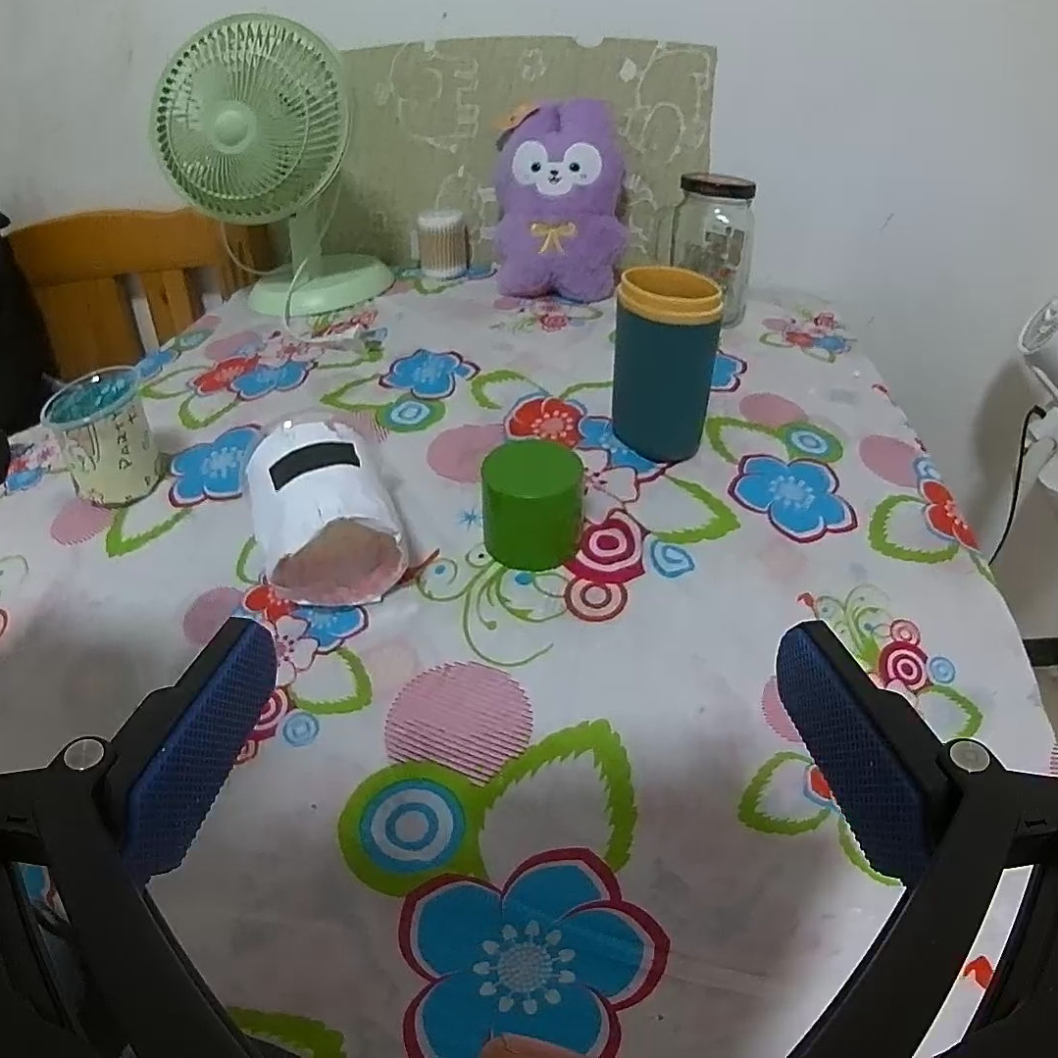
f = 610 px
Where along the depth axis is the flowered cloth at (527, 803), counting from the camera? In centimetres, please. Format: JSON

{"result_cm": 19.3}

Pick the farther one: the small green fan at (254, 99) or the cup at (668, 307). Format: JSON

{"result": "small green fan"}

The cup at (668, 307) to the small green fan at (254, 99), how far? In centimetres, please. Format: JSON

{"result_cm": 42.6}

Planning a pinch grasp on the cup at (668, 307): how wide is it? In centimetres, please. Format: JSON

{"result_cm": 5.8}

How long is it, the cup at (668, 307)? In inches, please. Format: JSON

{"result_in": 4.7}

